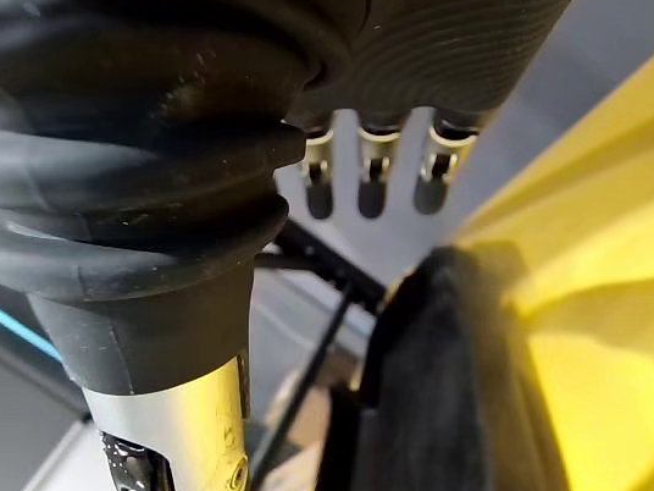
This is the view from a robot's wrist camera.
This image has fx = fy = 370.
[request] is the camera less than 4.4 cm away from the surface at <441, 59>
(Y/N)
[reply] N
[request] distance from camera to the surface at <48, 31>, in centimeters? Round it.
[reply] around 4 cm
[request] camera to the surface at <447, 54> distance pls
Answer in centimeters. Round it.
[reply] around 8 cm
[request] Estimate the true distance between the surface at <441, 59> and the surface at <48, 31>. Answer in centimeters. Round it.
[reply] around 7 cm
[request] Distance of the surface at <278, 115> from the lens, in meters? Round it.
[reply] around 0.06 m
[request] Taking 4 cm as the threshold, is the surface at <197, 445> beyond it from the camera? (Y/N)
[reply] Y
